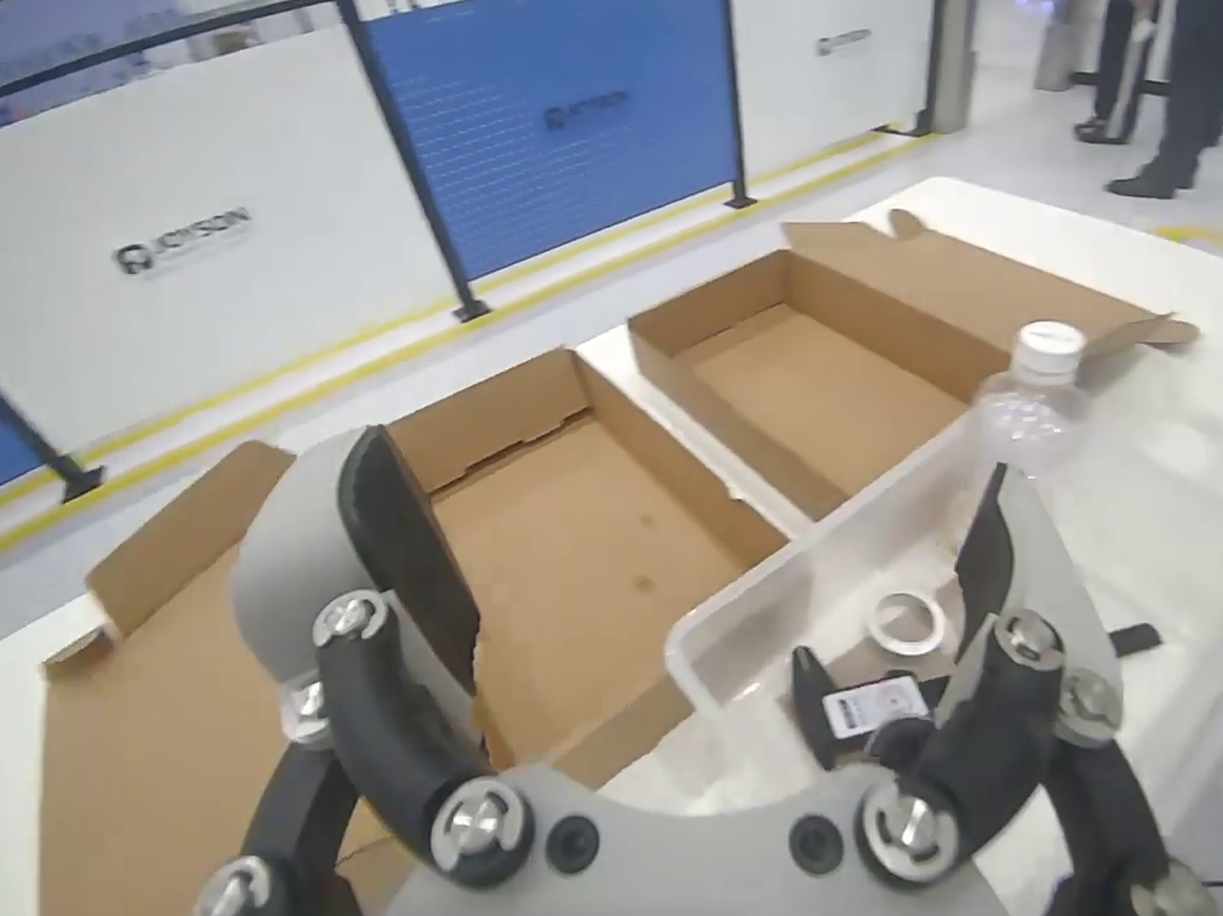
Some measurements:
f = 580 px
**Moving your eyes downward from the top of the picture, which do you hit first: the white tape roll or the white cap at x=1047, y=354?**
the white cap

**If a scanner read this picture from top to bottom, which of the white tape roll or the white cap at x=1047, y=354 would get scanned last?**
the white tape roll

